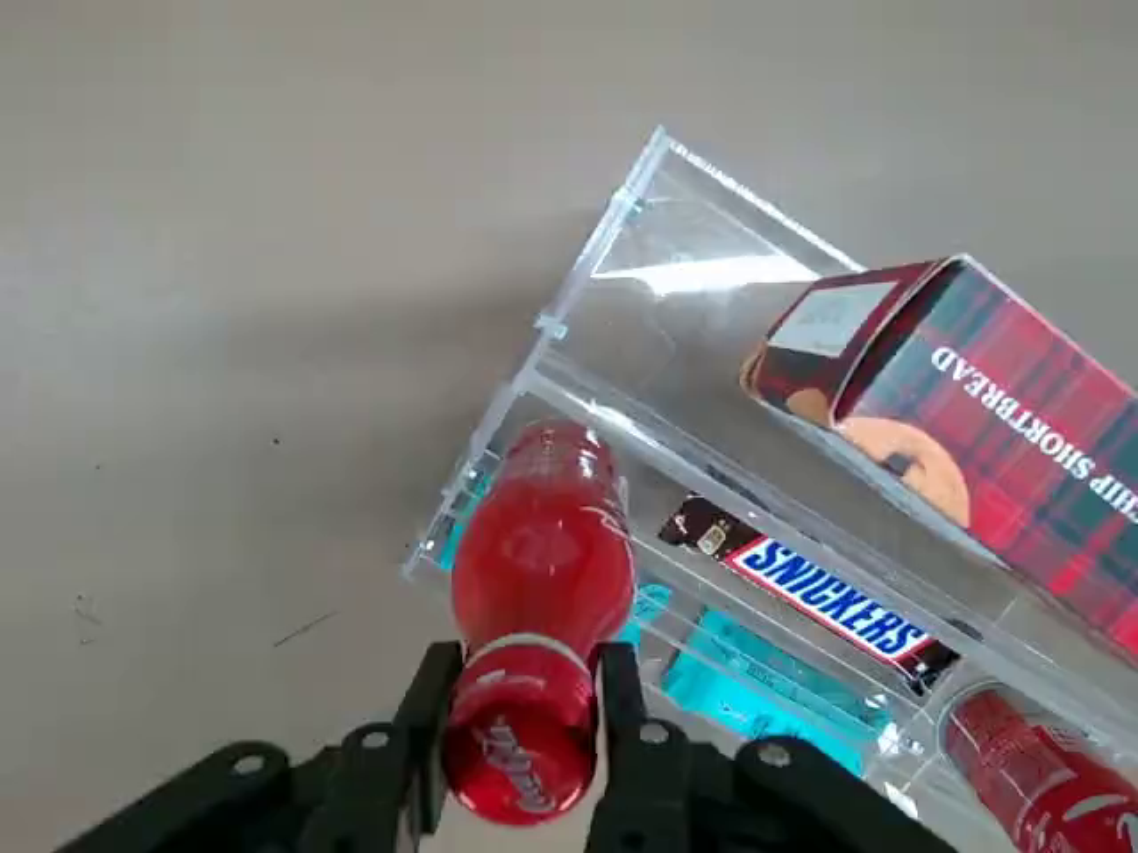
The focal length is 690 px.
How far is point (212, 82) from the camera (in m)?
0.340
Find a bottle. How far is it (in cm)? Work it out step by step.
Pixel: (543, 578)
Endpoints: (454, 604), (607, 638)
Size in pixels = sqrt((607 - 454)^2 + (638 - 604)^2) = 157 px
Actual size ≈ 4.0 cm
Depth = focal length * actual size / size in pixels = 690 * 4.0 / 157 = 17.6 cm
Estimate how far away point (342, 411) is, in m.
0.373
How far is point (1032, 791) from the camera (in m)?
0.259
